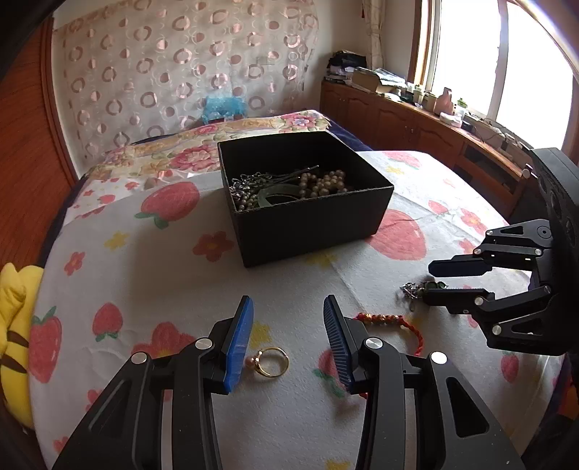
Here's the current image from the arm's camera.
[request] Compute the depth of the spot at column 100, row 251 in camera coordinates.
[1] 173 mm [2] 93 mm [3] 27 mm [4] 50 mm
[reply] 1
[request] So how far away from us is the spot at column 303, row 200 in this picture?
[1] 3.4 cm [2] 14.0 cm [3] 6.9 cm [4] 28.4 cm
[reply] 2
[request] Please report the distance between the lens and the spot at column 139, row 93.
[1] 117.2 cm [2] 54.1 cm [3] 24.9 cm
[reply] 1
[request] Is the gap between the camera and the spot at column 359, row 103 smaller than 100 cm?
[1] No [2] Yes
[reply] 1
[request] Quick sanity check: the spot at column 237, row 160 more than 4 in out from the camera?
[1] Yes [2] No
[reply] 1
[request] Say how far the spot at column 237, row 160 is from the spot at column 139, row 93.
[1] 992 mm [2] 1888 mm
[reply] 2
